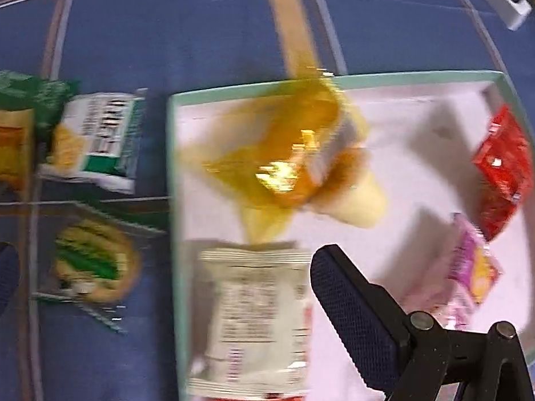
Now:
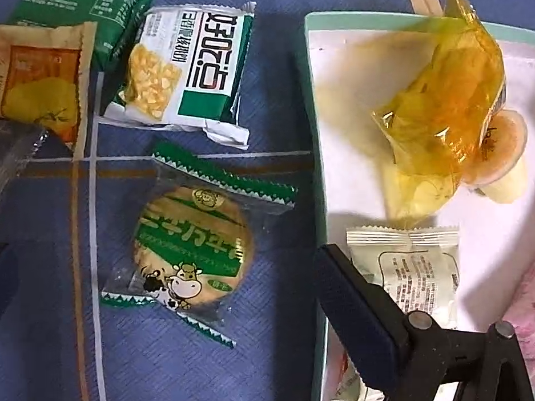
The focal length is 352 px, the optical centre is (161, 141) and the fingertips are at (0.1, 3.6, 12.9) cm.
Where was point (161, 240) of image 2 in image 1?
[69, 254]
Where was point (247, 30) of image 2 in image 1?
[136, 110]
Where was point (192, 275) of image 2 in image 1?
[89, 278]
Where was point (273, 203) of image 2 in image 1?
[148, 231]
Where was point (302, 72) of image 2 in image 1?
[167, 139]
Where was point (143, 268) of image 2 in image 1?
[58, 274]
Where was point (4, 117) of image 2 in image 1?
out of view
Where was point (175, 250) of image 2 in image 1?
[78, 261]
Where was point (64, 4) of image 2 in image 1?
[17, 93]
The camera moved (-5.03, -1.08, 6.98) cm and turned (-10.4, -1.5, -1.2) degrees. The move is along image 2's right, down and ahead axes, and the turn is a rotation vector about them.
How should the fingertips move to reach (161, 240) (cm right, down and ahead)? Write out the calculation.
In image 1: (69, 254)
Lens distortion: too large to triangulate
Depth ≈ 13.9 cm
Right of the camera = (x − centre x) × depth ÷ focal length = (161 − 161) × 13.9 ÷ 352 = 0.0 cm
Down from the camera = (y − centre y) × depth ÷ focal length = (240 − 141) × 13.9 ÷ 352 = 3.9 cm
From the fingertips = (right, down, depth) − fingertips = (0.0, 3.9, 13.9) − (0.1, 3.6, 12.9) = (-0.1, 0.3, 1.0) cm
Between the fingers? maybe
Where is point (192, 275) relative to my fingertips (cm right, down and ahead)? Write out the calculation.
In image 1: (89, 278)
Lens distortion: too large to triangulate
Depth ≈ 13.3 cm
Right of the camera ≈ 1.2 cm
Down from the camera ≈ 5.3 cm
From the fingertips = (right, down, depth) − fingertips = (1.2, 5.3, 13.3) − (0.1, 3.6, 12.9) = (1.1, 1.7, 0.4) cm
Between the fingers? maybe
